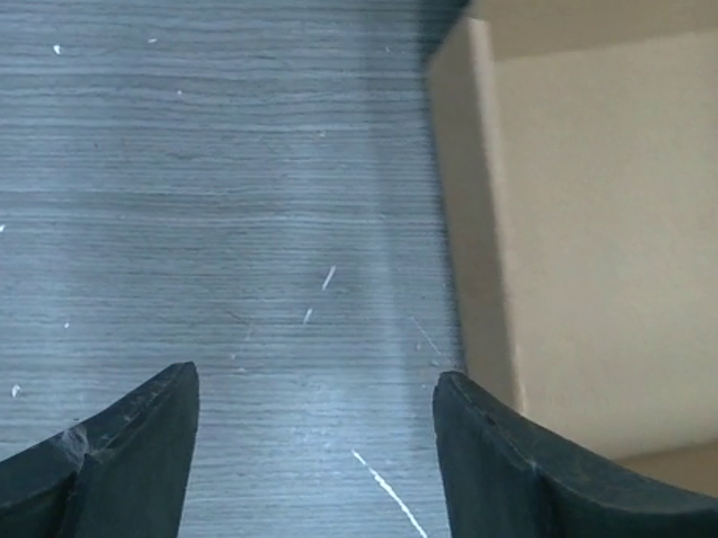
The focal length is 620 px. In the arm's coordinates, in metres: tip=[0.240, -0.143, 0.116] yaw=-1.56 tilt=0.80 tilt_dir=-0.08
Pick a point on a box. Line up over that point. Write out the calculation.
Box: pixel (626, 79)
Spot straight below the gripper: (287, 325)
Error right in the picture ≈ 0.140 m
Error up in the picture ≈ 0.104 m
Picture right, in the arm's axes = (cos(yaw), sin(yaw)) = (cos(-1.56), sin(-1.56)) = (0.011, -1.000)
Picture up, in the arm's axes = (-sin(yaw), cos(yaw)) = (1.000, 0.011)
Move = error right × picture right + error up × picture up = 0.140 × (0.011, -1.000) + 0.104 × (1.000, 0.011) = (0.106, -0.139) m
Goal = tip + move = (0.240, -0.143) + (0.106, -0.139) = (0.346, -0.282) m
Length of the move = √(0.106² + (-0.139)²) = 0.175 m
Already lined up (within 0.02 m)? 0.175 ≥ 0.02, so no
